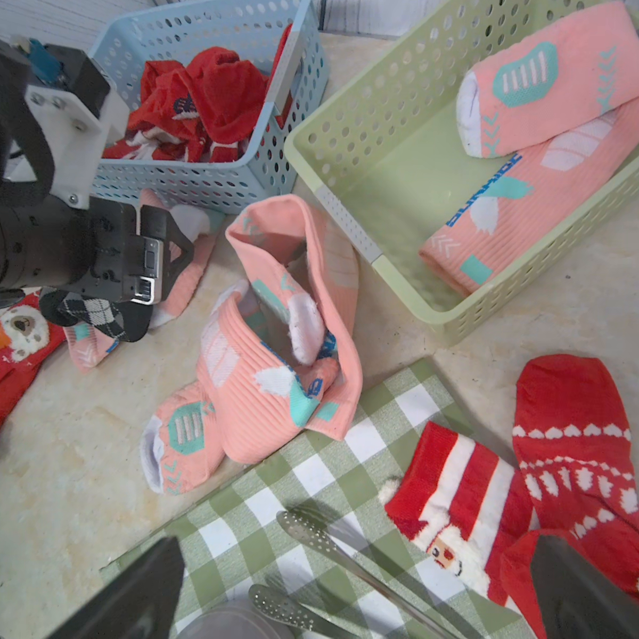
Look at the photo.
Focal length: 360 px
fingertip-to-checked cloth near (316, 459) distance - 18.6 cm
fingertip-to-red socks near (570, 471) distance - 19.2 cm
